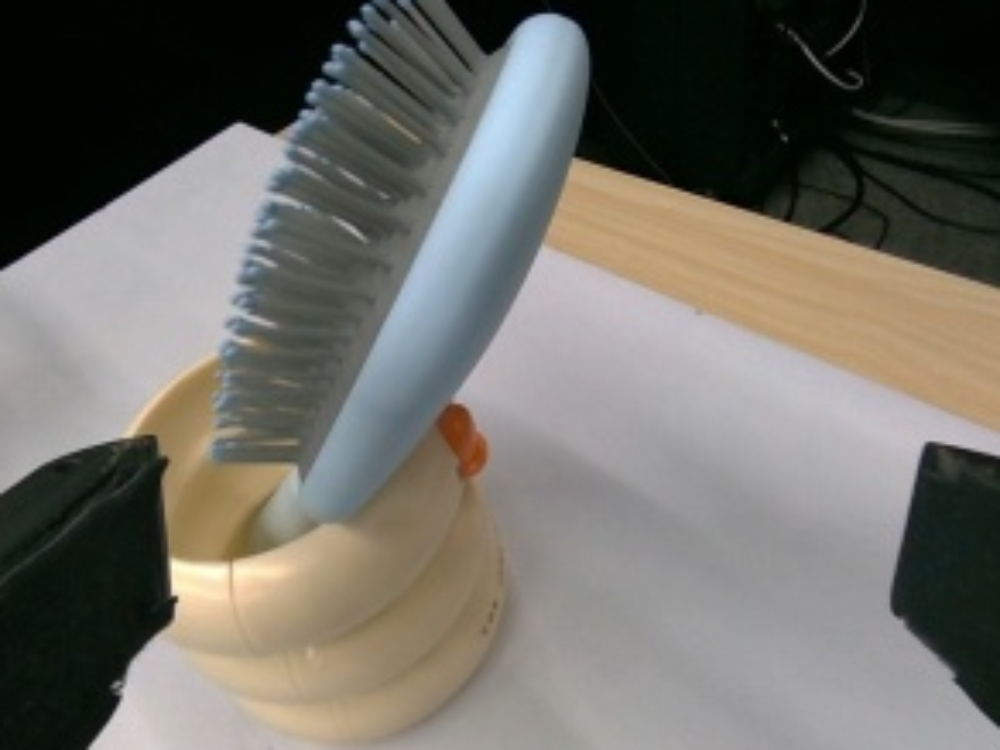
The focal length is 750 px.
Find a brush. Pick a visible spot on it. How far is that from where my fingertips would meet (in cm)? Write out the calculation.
Where the fingertips would meet: pixel (513, 447), depth ≈ 11.2 cm
Brush: pixel (416, 183), depth ≈ 12.2 cm
Ahead = object depth − fingertip depth = 12.2 − 11.2 = 1.0 cm
Right of the fingertips ≈ -1.5 cm
Down from the fingertips ≈ -4.3 cm
Straight-line distance = √(ahead² + right² + down²) = √(1.0² + (-1.5)² + (-4.3)²) = 4.7 cm
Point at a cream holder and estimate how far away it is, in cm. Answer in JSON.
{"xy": [337, 625], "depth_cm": 17.9}
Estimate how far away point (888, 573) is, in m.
0.232
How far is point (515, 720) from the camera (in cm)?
22.9
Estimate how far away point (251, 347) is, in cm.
13.4
